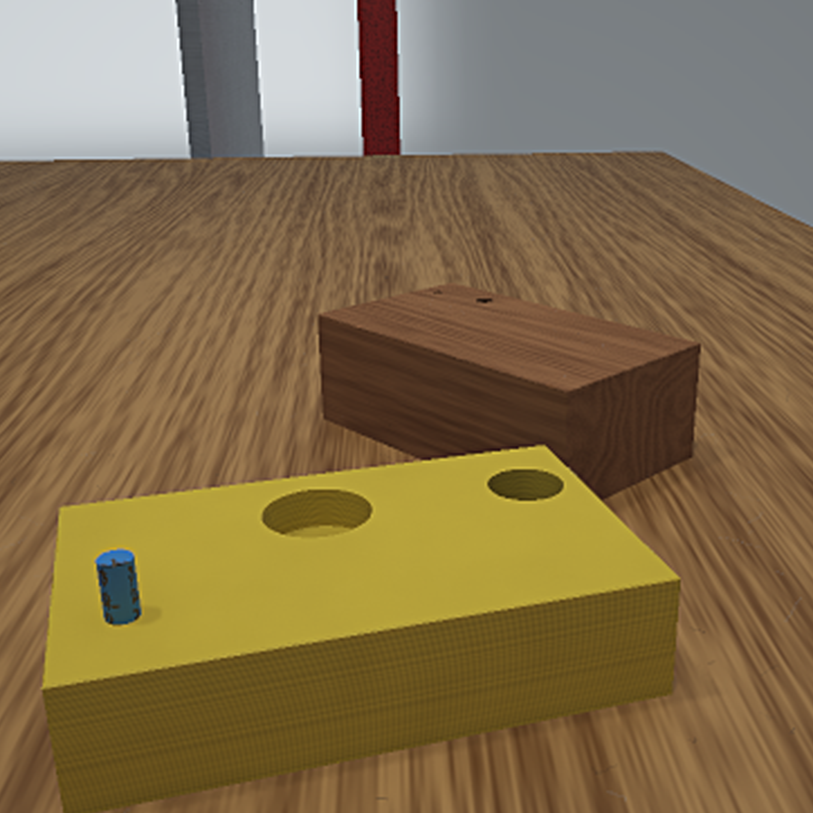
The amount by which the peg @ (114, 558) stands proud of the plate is 16 millimeters.
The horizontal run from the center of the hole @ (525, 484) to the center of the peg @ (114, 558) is 131 millimeters.
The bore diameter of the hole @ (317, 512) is 33 millimeters.
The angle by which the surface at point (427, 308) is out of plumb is 90°.
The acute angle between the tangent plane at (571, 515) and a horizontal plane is 0°.
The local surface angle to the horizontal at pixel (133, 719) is 90°.
